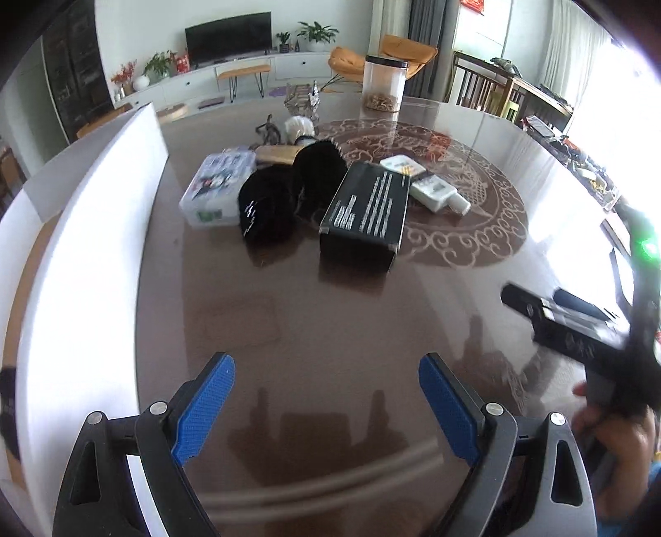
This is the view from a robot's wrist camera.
Operator: what is distance of the black cap at (269,207) to the camera
Reply in plain English.
Robot: Around 193 mm.
Operator: So which is further, the white packet at (403,165) or the point at (272,336)? Reply in plain English.
Robot: The more distant is the white packet at (403,165).
Operator: Guess how far the black box at (364,211) is from the lens. Reply in plain English.
Robot: Looks like 191 mm.
Operator: Determine whether the point at (175,227) is positioned at a distance of less than 96 mm from the camera.
Robot: no
Operator: What's the camera depth reading for the white bottle at (438,192)? Reply in plain English.
Robot: The depth is 241 mm.
Operator: Seen from the camera, which is farther off, the round brown table at (331,314) or the point at (349,498)? Reply in plain English.
Robot: The round brown table at (331,314) is farther.
